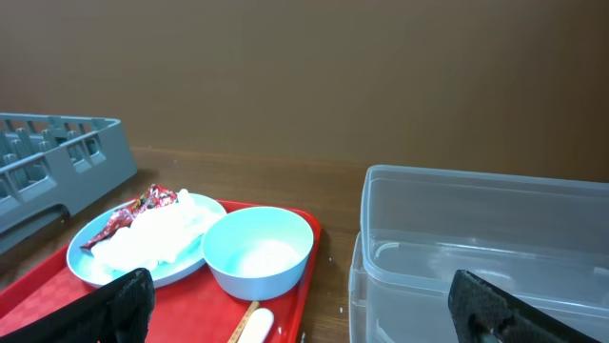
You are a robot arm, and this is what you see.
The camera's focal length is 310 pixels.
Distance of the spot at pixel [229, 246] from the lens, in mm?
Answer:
368
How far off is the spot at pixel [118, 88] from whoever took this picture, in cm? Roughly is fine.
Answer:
66
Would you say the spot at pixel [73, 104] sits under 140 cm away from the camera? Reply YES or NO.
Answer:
YES
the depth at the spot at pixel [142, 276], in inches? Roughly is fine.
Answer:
3
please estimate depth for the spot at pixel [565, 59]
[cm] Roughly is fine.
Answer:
48
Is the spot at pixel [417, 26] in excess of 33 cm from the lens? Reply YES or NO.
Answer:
YES
